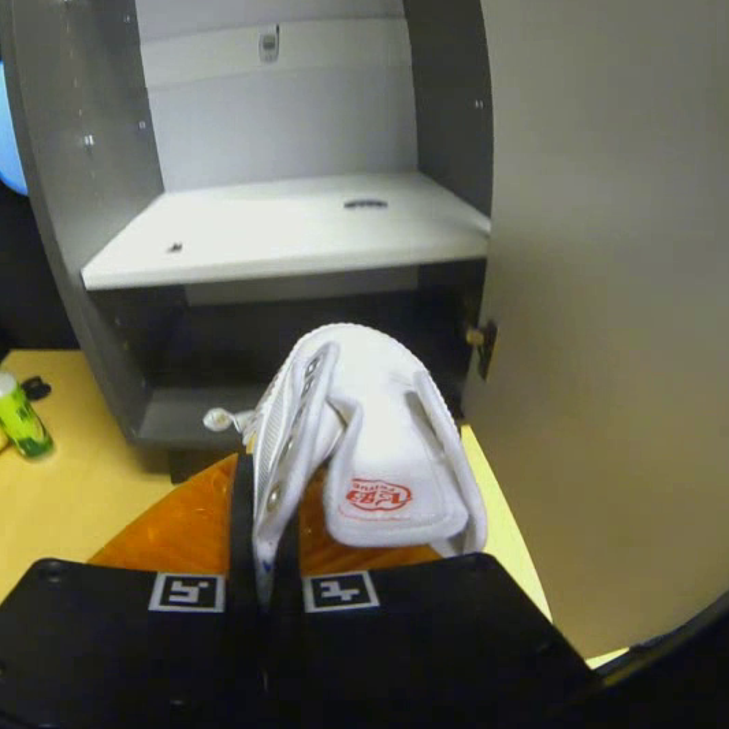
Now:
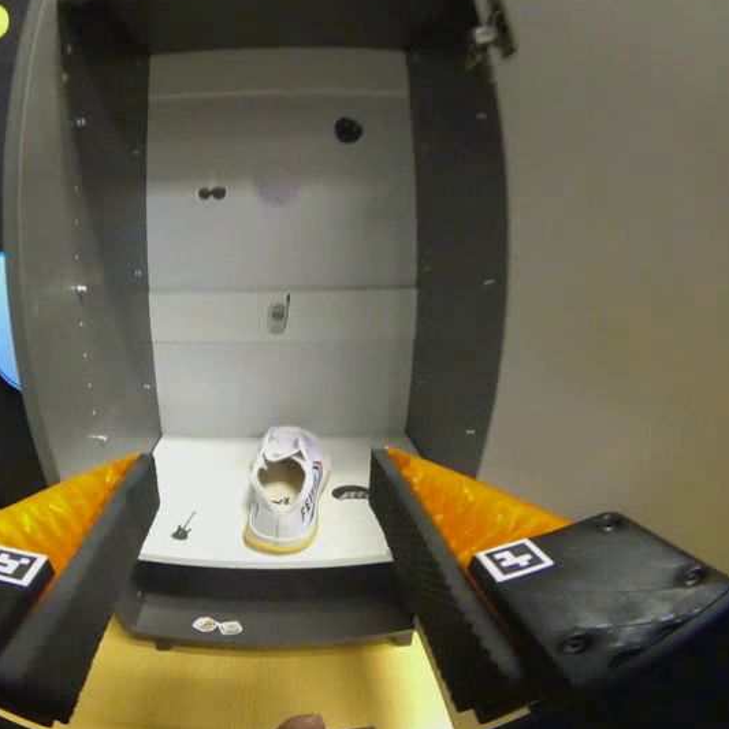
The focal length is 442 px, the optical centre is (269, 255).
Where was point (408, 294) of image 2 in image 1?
[398, 24]
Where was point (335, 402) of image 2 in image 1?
[339, 126]
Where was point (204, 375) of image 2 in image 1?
[204, 119]
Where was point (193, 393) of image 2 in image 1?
[192, 131]
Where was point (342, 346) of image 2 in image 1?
[337, 78]
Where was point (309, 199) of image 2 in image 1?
out of view
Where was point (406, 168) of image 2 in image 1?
out of view
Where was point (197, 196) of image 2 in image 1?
out of view
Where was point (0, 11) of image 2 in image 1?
out of view
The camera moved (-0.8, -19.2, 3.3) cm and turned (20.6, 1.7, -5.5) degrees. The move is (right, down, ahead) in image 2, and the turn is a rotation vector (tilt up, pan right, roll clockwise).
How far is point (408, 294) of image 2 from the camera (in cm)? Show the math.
In image 1: (398, 24)
Lens distortion: too large to triangulate
Depth by eye ≈ 55.9 cm
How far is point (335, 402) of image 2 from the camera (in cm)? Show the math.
In image 1: (339, 126)
Lens distortion: too large to triangulate
Depth by eye ≈ 56.9 cm
